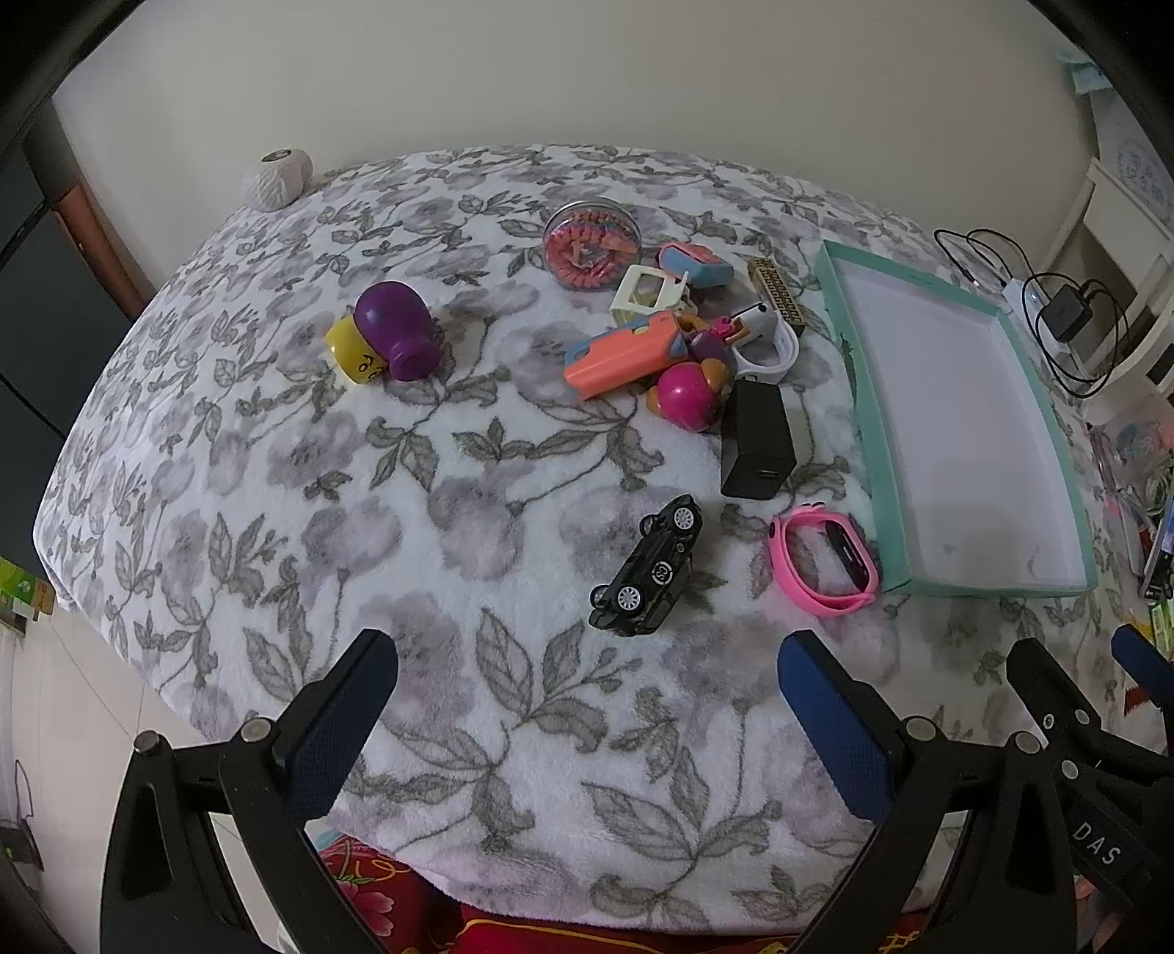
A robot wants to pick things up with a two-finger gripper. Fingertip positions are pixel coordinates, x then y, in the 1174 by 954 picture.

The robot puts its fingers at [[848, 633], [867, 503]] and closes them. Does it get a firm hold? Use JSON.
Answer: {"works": false, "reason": "slips"}

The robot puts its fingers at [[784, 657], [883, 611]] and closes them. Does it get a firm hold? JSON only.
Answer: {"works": false, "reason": "slips"}

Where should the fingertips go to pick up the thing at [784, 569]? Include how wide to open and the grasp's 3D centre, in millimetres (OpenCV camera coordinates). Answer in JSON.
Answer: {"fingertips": [[805, 627], [829, 505]], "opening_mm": 72, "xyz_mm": [124, 31, 215]}

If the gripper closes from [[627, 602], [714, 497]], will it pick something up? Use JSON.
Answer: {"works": false, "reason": "finger_hits_object"}

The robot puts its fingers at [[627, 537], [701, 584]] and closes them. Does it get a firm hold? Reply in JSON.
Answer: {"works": true}

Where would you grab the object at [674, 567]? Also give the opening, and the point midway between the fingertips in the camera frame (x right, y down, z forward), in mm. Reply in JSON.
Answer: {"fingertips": [[610, 549], [699, 609]], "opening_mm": 52, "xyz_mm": [33, 36, 212]}

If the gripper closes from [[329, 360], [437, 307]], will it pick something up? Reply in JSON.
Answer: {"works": true}

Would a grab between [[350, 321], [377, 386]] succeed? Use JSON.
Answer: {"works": true}

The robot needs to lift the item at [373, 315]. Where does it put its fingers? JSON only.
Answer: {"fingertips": [[329, 372], [442, 309]]}

